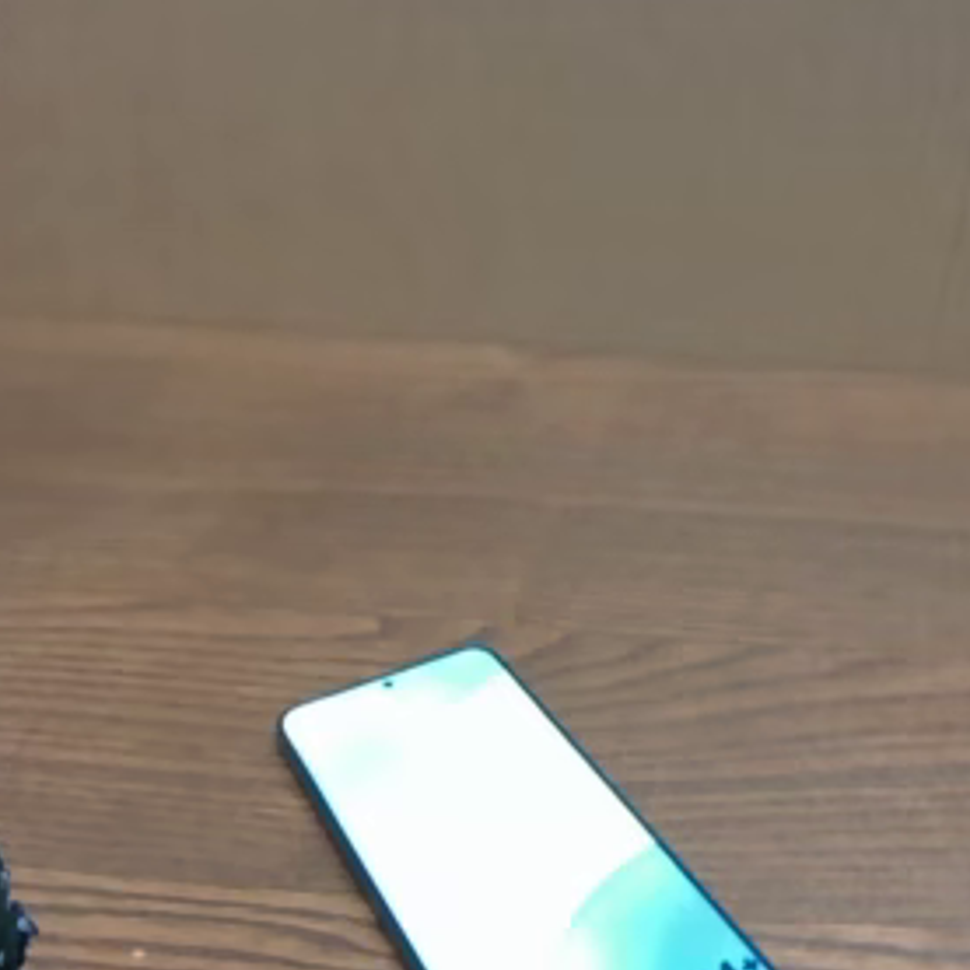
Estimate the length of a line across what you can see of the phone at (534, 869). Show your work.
Actual span ≈ 7.4 cm
Endpoints: (402, 951), (632, 810)
Span in the image = √((632 − 402)² + (951 − 810)²) = 270 px
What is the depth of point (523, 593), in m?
0.426
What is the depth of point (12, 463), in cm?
48.9
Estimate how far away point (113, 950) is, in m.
0.283
